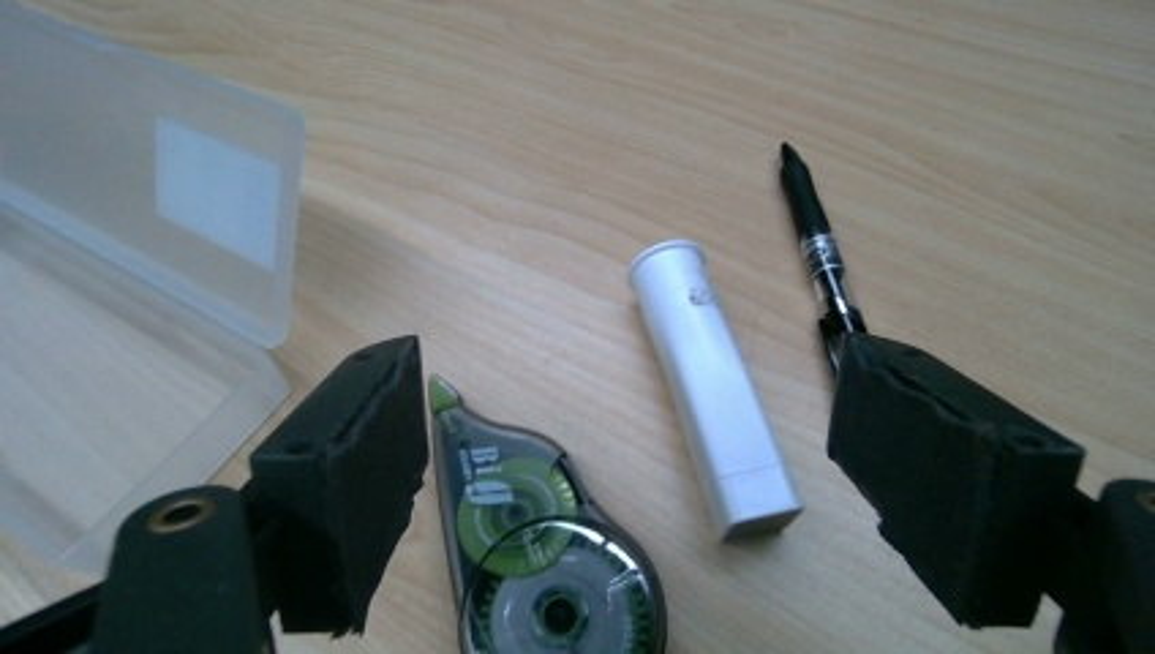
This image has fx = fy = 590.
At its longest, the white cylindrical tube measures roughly 88mm.
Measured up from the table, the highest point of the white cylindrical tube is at 25mm.
